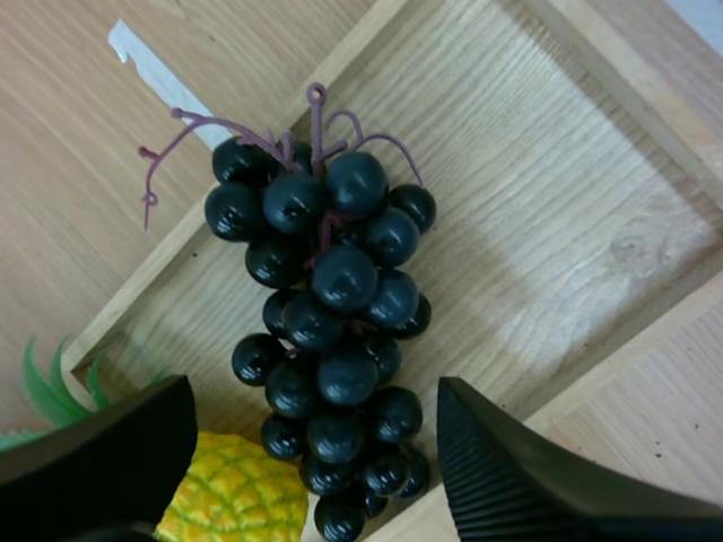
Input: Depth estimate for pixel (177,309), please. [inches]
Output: 8.0 in
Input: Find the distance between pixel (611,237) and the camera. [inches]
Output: 6.6 in
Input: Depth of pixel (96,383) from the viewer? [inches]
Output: 7.0 in
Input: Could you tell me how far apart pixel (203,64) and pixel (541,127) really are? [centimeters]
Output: 14.6 cm
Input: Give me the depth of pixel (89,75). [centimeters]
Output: 20.3 cm
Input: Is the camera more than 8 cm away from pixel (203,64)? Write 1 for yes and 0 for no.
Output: 1
